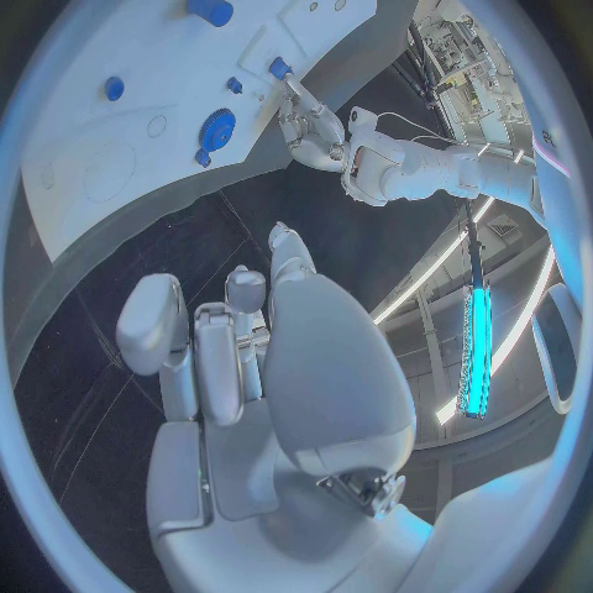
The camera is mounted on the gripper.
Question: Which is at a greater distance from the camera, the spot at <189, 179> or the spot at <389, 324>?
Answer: spot at <389, 324>

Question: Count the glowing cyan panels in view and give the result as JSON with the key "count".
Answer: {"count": 1}

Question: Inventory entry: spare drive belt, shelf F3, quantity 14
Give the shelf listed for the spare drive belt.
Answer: F3

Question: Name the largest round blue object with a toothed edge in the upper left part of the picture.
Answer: a blue gear

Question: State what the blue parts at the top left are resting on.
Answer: a white tabletop

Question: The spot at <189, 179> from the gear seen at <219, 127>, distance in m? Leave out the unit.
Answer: 0.11

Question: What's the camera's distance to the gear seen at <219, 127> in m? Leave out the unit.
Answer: 0.18

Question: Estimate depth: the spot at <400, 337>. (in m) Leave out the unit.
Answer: 2.48

